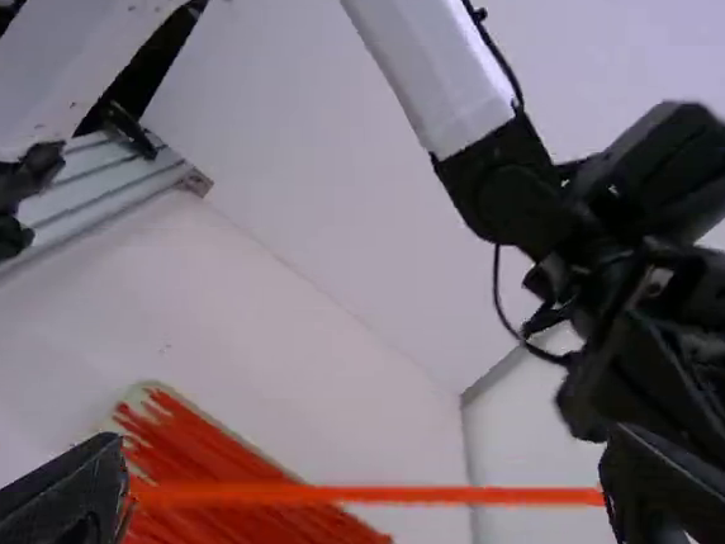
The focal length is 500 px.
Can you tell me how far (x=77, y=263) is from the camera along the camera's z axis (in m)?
0.579

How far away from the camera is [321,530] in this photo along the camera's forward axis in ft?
1.723

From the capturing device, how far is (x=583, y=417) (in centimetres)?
23.0

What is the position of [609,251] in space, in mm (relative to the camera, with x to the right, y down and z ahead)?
(132, -11, 264)

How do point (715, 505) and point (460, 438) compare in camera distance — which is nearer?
point (715, 505)

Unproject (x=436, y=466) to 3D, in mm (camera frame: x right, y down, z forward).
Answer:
(115, 302, 769)

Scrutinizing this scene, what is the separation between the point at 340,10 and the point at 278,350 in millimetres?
510

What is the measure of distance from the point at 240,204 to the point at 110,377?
0.437m

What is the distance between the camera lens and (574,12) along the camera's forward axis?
703 millimetres

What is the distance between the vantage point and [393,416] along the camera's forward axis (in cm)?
78.8

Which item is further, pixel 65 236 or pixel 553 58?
pixel 553 58

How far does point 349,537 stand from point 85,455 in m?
0.530

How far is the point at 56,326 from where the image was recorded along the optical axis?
502 mm

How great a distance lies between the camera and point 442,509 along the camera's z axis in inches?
27.77

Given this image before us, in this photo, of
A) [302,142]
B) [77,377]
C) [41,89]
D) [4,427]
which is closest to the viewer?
[41,89]

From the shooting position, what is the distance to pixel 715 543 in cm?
6.6

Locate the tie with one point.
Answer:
(364,497)

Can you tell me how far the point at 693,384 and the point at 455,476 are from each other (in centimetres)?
66.2
